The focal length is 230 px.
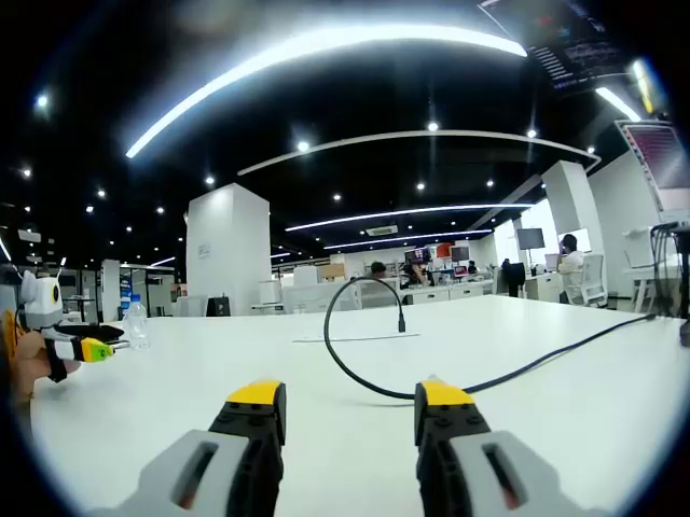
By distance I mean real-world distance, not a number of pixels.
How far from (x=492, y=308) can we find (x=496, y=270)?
1.747 meters

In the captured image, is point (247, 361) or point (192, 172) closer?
point (247, 361)

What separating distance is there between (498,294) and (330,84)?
2846 mm

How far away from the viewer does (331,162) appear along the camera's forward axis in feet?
10.982

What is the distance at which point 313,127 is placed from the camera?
2.476 meters

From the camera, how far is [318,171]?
3.576 m

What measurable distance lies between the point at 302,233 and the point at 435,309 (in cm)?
495.7

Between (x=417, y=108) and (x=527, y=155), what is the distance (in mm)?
2480

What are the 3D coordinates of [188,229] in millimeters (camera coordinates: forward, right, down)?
(2866, -2491, -666)

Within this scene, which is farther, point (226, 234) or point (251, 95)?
point (226, 234)

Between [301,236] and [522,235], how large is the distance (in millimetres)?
4733

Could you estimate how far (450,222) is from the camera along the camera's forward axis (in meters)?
5.277

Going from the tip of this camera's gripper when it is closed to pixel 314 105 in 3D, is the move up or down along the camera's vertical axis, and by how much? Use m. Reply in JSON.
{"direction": "up", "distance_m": 1.981}

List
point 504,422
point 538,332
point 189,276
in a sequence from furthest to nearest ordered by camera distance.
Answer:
point 189,276 → point 538,332 → point 504,422

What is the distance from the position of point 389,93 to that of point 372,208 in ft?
10.534

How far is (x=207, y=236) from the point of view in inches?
109.09

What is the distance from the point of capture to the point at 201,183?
301.8 cm

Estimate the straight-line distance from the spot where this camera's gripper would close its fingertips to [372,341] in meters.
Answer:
0.354

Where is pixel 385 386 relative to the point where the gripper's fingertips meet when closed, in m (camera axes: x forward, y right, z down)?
(0.114, 0.032, 0.078)

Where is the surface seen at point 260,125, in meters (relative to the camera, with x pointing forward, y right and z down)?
(2.238, -1.090, -1.825)

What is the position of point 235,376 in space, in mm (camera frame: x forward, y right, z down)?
(291, -172, 158)

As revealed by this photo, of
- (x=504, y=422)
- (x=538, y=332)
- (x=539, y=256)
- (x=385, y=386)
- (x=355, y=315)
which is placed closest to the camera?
(x=504, y=422)

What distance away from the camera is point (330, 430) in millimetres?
160

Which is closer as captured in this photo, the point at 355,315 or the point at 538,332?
the point at 538,332

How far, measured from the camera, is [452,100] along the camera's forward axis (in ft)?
6.391

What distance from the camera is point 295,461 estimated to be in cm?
11.7

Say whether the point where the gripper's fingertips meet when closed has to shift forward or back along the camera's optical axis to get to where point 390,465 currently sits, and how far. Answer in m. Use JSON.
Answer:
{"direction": "back", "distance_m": 0.021}
